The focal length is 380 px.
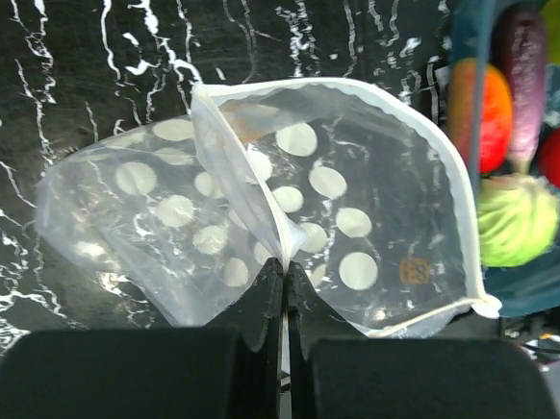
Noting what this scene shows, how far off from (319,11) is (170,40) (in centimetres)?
12.8

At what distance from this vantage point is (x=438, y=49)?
363 mm

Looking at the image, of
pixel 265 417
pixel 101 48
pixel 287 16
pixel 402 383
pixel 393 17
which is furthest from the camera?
pixel 393 17

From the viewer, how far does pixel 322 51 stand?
33.0 centimetres

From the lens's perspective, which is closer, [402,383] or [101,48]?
[402,383]

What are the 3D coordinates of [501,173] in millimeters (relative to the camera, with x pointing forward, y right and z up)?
(396, 240, 39)

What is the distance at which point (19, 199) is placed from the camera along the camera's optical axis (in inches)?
11.35

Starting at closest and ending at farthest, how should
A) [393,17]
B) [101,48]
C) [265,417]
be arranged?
[265,417] < [101,48] < [393,17]

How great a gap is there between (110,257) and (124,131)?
0.106 meters

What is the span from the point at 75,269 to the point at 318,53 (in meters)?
0.276

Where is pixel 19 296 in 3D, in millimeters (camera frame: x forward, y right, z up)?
(305, -210, -70)

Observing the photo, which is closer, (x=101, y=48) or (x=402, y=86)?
(x=101, y=48)

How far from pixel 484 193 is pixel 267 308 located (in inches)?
13.34

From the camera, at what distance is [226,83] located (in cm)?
31.2

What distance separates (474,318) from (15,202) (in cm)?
51.3

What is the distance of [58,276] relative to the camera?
1.017ft

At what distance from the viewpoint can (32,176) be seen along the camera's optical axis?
0.287 metres

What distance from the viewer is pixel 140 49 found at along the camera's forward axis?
0.944 feet

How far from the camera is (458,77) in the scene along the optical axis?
0.341 metres

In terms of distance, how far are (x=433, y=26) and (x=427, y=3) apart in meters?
0.021

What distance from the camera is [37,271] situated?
0.998 ft

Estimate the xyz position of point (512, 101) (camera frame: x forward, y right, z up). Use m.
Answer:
(0.353, 0.224, 0.104)

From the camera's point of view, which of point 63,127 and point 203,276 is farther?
point 203,276
